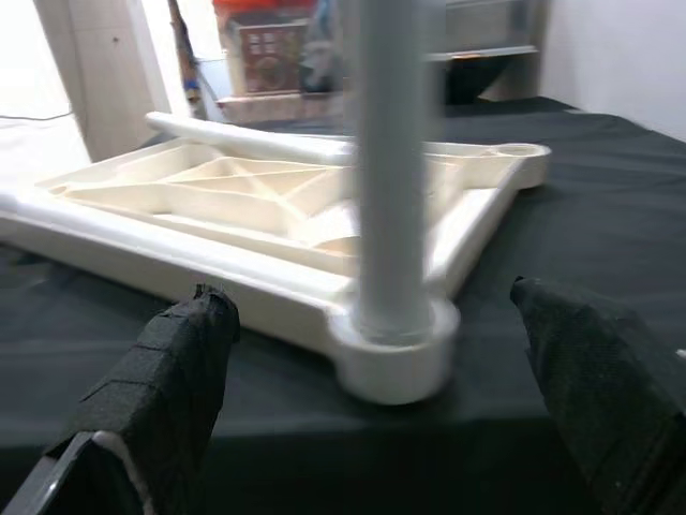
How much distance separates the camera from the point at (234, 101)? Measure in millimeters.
1177mm
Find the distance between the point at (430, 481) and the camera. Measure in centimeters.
18.5cm
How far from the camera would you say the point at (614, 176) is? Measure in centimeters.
46.5cm
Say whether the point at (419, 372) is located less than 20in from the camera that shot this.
yes
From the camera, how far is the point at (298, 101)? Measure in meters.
1.168m
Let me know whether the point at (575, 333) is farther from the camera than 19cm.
no
